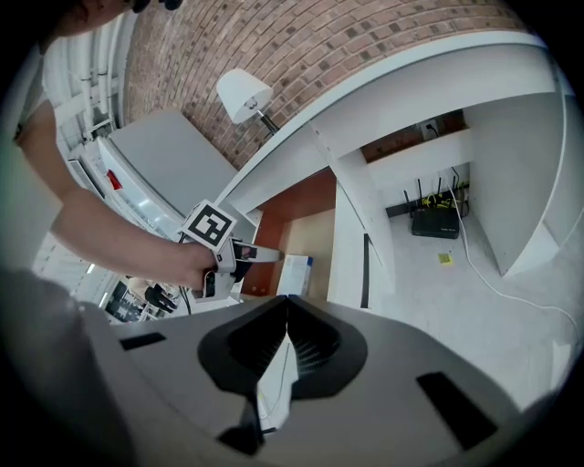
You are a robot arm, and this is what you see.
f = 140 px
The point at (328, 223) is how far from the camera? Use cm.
Depth: 37.0 cm.
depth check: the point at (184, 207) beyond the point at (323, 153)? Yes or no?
yes
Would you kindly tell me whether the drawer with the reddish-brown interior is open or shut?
The drawer is open.
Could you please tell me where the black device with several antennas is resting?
It is on the light-coloured floor under the white desk.
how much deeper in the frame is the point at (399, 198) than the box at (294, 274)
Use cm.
The gap is 29.6 cm.
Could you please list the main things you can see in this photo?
I can see a white desk, a drawer, a lamp, a brick wall, a black router with antennas, a white cable, a person's arm and a gripper with a square black-and-white marker.
